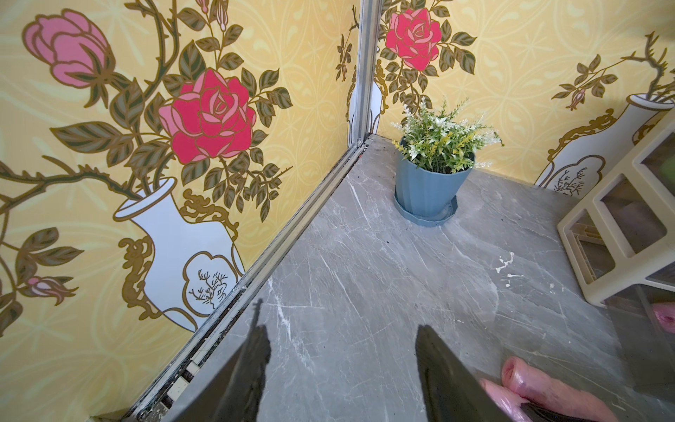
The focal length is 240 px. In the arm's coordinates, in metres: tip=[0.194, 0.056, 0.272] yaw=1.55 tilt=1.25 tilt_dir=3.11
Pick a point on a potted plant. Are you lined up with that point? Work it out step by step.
Potted plant: pixel (439, 144)
Spot straight below the gripper: (332, 414)
Error right in the picture ≈ 0.161 m
Error up in the picture ≈ 0.292 m
Picture right, in the arm's axes = (cos(yaw), sin(yaw)) = (cos(1.55), sin(1.55)) = (0.021, 1.000)
Picture up, in the arm's axes = (-sin(yaw), cos(yaw)) = (-1.000, 0.021)
Move = error right * picture right + error up * picture up = 0.161 * (0.021, 1.000) + 0.292 * (-1.000, 0.021) = (-0.289, 0.167) m
Goal = tip + move = (0.194, 0.056) + (-0.289, 0.167) = (-0.095, 0.223) m
Length of the move = sqrt((-0.289)^2 + 0.167^2) = 0.334 m
Lined up (within 0.02 m)? 0.334 >= 0.02, so no
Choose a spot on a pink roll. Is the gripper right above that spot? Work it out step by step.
Pink roll: pixel (524, 378)
Spot straight below the gripper: (332, 414)
Error right in the picture ≈ 0.230 m
Error up in the picture ≈ 0.027 m
Picture right, in the arm's axes = (cos(yaw), sin(yaw)) = (cos(1.55), sin(1.55)) = (0.021, 1.000)
Picture up, in the arm's axes = (-sin(yaw), cos(yaw)) = (-1.000, 0.021)
Move = error right * picture right + error up * picture up = 0.230 * (0.021, 1.000) + 0.027 * (-1.000, 0.021) = (-0.022, 0.231) m
Goal = tip + move = (0.194, 0.056) + (-0.022, 0.231) = (0.172, 0.287) m
Length of the move = sqrt((-0.022)^2 + 0.231^2) = 0.232 m
Lined up (within 0.02 m)? 0.232 >= 0.02, so no
